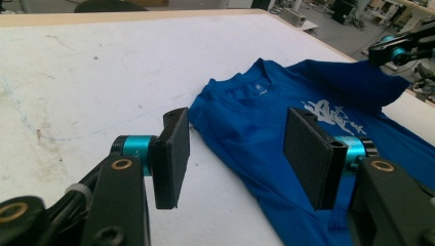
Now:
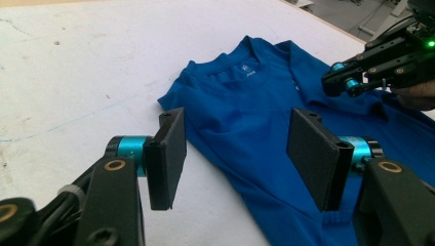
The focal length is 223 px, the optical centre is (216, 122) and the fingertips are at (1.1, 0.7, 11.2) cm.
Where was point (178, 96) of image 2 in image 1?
[204, 110]
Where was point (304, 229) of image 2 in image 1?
[312, 228]
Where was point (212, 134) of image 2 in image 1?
[232, 144]
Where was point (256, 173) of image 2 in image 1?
[271, 179]
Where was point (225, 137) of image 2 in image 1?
[243, 147]
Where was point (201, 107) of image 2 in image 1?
[223, 119]
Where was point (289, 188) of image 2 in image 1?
[299, 193]
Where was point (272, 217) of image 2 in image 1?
[284, 218]
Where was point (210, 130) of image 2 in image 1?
[231, 140]
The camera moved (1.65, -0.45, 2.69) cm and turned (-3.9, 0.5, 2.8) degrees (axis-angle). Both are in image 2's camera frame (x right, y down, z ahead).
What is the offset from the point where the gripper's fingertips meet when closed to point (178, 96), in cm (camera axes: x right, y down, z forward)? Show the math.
In image 1: (204, 110)
Lens distortion: small
Corrected for the turn = (204, 110) rotated by (3.9, -0.5, -2.8) degrees = (201, 95)
Disparity in x = 201 − 178 = 23 px
Pixels from centre = 201 − 216 = -15 px
Depth = (focal length × move right − pixels from centre × move ahead) ÷ disparity = (223 × 1.65 − (-15) × 2.69) ÷ 23 = (367.95 − (-40.35)) ÷ 23 = 408.3 ÷ 23 = 17.8 cm
Right of the camera = (x − centre x) × depth ÷ focal length = (178 − 216) × 17.8 ÷ 223 = -3.0 cm
Down from the camera = (y − centre y) × depth ÷ focal length = (96 − 122) × 17.8 ÷ 223 = -2.1 cm
From the fingertips = (right, down, depth) − fingertips = (-3.0, -2.1, 17.8) − (1.1, 0.7, 11.2) = (-4.1, -2.8, 6.6) cm
If I closed now, would that point be between the fingertips? no
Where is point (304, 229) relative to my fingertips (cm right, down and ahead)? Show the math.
In image 1: (312, 228)
Lens distortion: small
Corrected for the turn = (312, 228) rotated by (3.9, -0.5, -2.8) degrees = (312, 205)
Disparity in y = 205 − 229 = -24 px
Pixels from centre = 205 − 122 = 83 px
Depth = (focal length × move down − pixels from centre × move ahead) ÷ disparity = (223 × (-0.45) − 83 × 2.69) ÷ (-24) = (-100.35 − 223.27) ÷ (-24) = -323.62 ÷ (-24) = 13.5 cm
Right of the camera = (x − centre x) × depth ÷ focal length = (304 − 216) × 13.5 ÷ 223 = 5.3 cm
Down from the camera = (y − centre y) × depth ÷ focal length = (229 − 122) × 13.5 ÷ 223 = 6.5 cm
From the fingertips = (right, down, depth) − fingertips = (5.3, 6.5, 13.5) − (1.1, 0.7, 11.2) = (4.2, 5.8, 2.3) cm
If I closed now, would that point be between the fingertips? no
